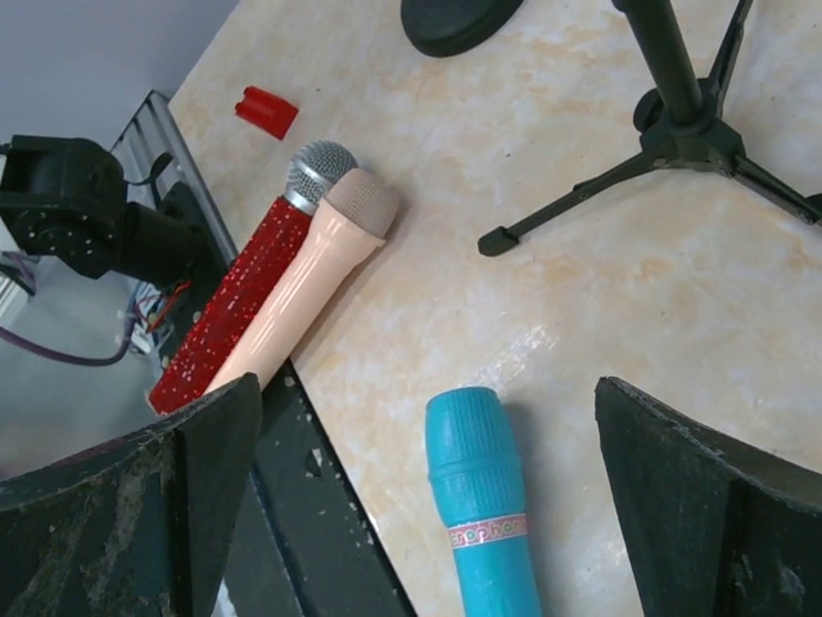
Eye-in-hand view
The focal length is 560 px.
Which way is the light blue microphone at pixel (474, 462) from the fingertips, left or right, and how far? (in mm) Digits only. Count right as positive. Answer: +19
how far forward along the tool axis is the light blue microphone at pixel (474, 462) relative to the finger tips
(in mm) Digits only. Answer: 29
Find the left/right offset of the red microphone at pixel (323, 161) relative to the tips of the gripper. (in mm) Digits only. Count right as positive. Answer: -76
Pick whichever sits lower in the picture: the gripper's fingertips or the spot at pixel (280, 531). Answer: the spot at pixel (280, 531)
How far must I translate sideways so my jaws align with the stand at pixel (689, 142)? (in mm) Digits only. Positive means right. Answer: +110
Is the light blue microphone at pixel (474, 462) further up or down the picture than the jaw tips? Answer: down
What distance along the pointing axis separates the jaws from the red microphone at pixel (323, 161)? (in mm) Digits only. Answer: 239
